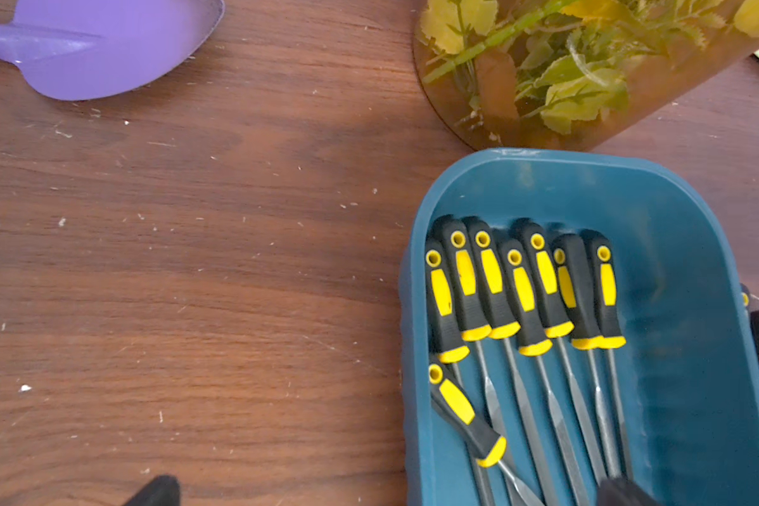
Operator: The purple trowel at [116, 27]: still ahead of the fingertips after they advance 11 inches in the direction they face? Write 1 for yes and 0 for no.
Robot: 0
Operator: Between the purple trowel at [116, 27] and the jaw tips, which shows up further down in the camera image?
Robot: In the camera image, the jaw tips appear further down.
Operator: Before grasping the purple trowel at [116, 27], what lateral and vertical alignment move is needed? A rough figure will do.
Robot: Move 6 inches left and 3 inches up.
